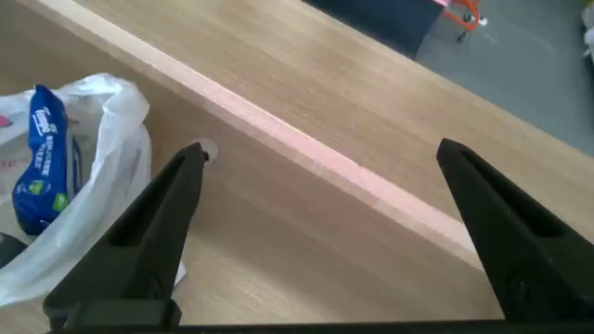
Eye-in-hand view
- At what distance from the camera does the spot at pixel column 277, row 297 appear?
A) 429 millimeters B) 206 millimeters
- A) 429 millimeters
- how far the spot at pixel column 277, row 297 from the spot at pixel column 102, row 224
A) 253 millimeters B) 400 millimeters
- A) 253 millimeters
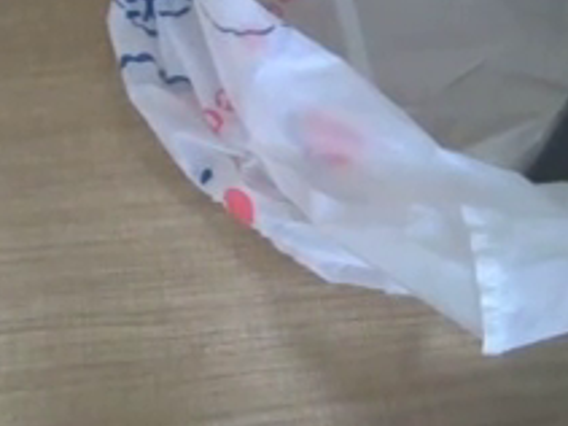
- At what distance from the camera does the spot at pixel column 216, row 173 appear?
A) 730 millimeters B) 351 millimeters
- B) 351 millimeters
- how far the spot at pixel column 491, row 173 from the spot at pixel column 122, row 68
A) 152 millimeters B) 80 millimeters C) 287 millimeters D) 543 millimeters
- A) 152 millimeters
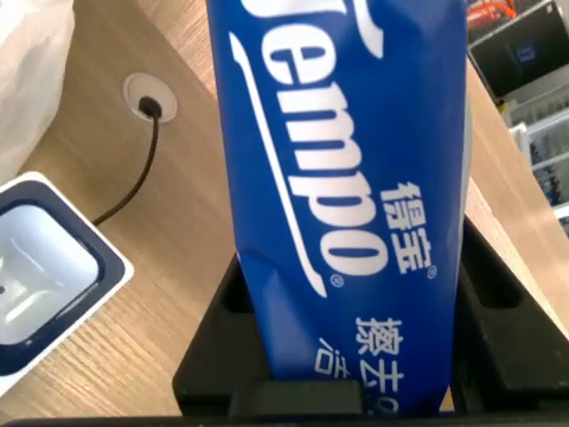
- At what distance from the camera does the spot at pixel column 187, row 51 appear?
A) 253 millimeters B) 455 millimeters
- B) 455 millimeters
- how far the spot at pixel column 29, row 260 from the spot at pixel column 187, row 51
A) 308 millimeters B) 932 millimeters C) 645 millimeters D) 445 millimeters
- A) 308 millimeters
